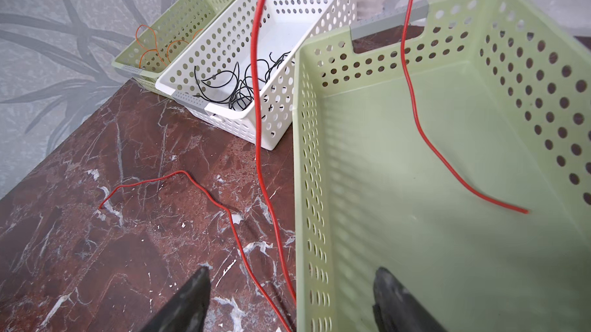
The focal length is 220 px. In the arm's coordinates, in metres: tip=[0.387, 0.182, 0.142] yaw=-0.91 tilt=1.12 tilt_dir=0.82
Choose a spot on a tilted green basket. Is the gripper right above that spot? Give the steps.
Tilted green basket: at (303, 191)
Spot straight below the gripper: (322, 294)
Error right in the image ≈ -0.004 m
Error up in the image ≈ 0.062 m
Image right, in the arm's axes = (cos(yaw), sin(yaw)) = (cos(-0.91), sin(-0.91)) = (0.614, -0.790)
Image up, in the arm's axes = (-sin(yaw), cos(yaw)) = (0.790, 0.614)
Move = error right × image right + error up × image up = -0.004 × (0.614, -0.790) + 0.062 × (0.790, 0.614) = (0.047, 0.041) m
Target = tip + move = (0.387, 0.182) + (0.047, 0.041) = (0.434, 0.223) m
Distance to move = √(0.047² + 0.041²) = 0.062 m
Lined up (within 0.02 m)? 0.062 ≥ 0.02, so no
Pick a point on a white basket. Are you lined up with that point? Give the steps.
White basket: at (267, 126)
Spot straight below the gripper: (322, 294)
Error right in the image ≈ -0.054 m
Error up in the image ≈ 0.172 m
Image right, in the arm's axes = (cos(yaw), sin(yaw)) = (cos(-0.91), sin(-0.91)) = (0.614, -0.790)
Image up, in the arm's axes = (-sin(yaw), cos(yaw)) = (0.790, 0.614)
Move = error right × image right + error up × image up = -0.054 × (0.614, -0.790) + 0.172 × (0.790, 0.614) = (0.103, 0.148) m
Target = tip + move = (0.387, 0.182) + (0.103, 0.148) = (0.490, 0.330) m
Distance to move = √(0.103² + 0.148²) = 0.180 m
Lined up (within 0.02 m)? 0.180 ≥ 0.02, so no
